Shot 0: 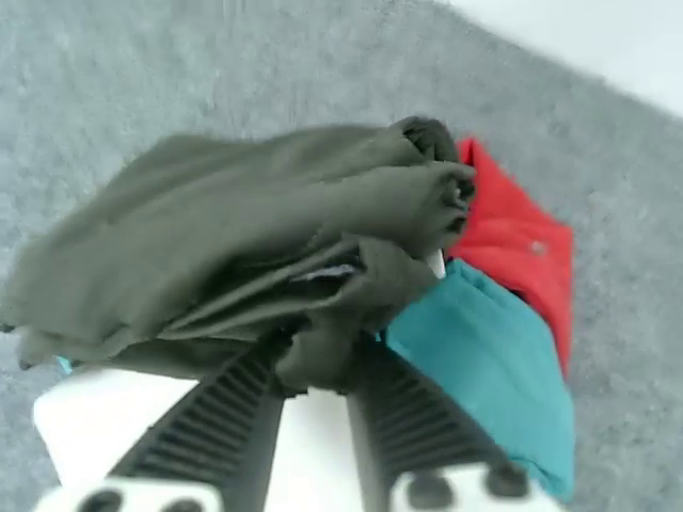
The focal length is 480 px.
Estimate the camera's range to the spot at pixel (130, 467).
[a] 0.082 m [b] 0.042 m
[a]
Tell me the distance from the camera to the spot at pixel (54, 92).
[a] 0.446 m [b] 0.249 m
[b]
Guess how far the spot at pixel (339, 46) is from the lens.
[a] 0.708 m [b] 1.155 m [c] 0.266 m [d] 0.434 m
[c]
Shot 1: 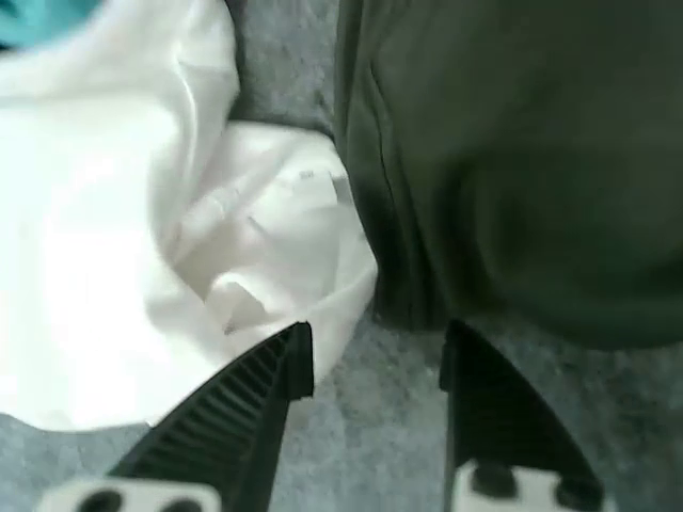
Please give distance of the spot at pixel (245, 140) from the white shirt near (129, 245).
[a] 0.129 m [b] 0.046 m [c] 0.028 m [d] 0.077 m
[b]
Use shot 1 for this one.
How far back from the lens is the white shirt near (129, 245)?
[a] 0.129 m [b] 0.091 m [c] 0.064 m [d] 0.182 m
[a]
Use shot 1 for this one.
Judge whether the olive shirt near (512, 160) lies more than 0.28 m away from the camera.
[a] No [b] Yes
[a]
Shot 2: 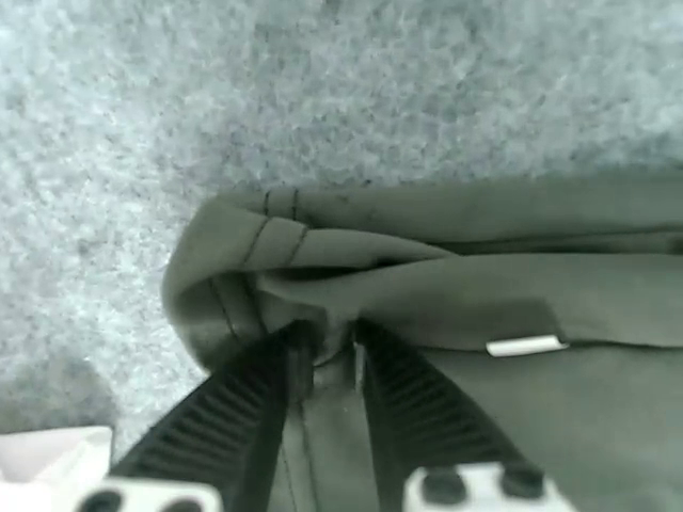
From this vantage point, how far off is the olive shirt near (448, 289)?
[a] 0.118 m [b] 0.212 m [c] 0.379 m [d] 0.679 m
[a]
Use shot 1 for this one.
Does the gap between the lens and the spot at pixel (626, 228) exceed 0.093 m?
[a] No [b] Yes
[b]
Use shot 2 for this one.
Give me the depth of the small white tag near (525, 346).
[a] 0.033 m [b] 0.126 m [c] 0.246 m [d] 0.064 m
[b]
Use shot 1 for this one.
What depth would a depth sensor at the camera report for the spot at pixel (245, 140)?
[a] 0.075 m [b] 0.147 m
[b]
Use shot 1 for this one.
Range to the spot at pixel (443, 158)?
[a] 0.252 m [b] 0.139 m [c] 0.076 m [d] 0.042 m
[b]
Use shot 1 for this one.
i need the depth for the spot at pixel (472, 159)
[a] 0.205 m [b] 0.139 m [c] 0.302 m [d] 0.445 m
[b]
